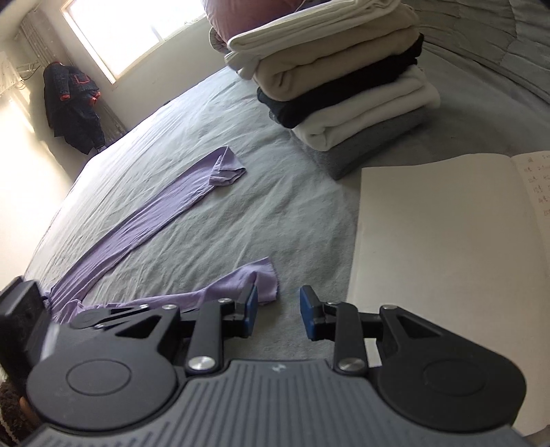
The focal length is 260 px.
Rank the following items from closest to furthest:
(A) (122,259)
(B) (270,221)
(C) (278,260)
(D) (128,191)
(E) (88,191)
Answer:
(C) (278,260) < (B) (270,221) < (A) (122,259) < (D) (128,191) < (E) (88,191)

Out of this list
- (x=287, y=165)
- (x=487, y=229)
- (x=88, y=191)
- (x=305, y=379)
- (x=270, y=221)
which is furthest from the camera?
(x=88, y=191)

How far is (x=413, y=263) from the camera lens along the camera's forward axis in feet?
0.553

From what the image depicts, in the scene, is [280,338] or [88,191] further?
[88,191]

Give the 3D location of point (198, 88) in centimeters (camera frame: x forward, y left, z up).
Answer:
(118.7, 42.2, 75.2)

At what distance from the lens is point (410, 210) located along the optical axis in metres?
0.196

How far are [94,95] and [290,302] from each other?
293.3cm

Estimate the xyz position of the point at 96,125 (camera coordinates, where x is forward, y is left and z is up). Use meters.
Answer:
(2.011, 1.869, 1.067)

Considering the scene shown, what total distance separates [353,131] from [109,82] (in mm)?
2983

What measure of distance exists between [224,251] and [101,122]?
2.896 meters

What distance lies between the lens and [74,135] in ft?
6.186

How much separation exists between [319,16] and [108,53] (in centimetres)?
305.9

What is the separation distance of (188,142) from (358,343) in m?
0.649

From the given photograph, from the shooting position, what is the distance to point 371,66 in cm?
21.5

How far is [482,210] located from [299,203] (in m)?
0.189

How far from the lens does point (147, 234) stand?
15.72 inches

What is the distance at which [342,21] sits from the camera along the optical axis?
0.162m

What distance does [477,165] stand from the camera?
17.9 centimetres

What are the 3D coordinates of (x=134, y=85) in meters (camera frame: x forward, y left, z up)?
(2.104, 1.507, 1.522)

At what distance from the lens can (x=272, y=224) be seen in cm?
27.7

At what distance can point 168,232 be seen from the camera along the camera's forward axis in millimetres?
372
